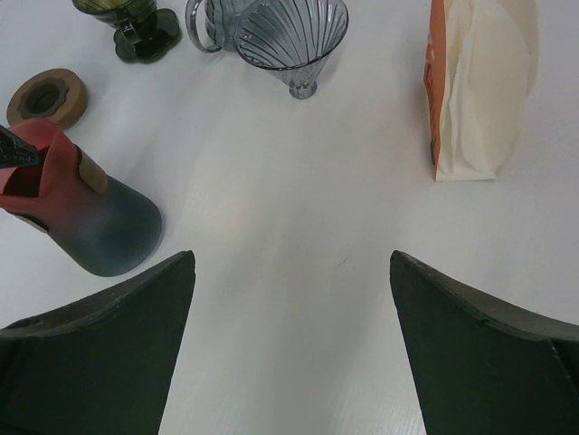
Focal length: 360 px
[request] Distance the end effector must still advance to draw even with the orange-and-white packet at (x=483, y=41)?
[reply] Close to 7.0 inches.
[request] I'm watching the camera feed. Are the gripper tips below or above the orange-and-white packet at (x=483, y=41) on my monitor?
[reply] The gripper tips appear below the orange-and-white packet at (x=483, y=41) in the photo.
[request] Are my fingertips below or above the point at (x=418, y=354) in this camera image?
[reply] The fingertips appear above the point at (x=418, y=354) in the camera image.
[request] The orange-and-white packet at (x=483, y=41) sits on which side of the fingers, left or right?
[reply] That's right.
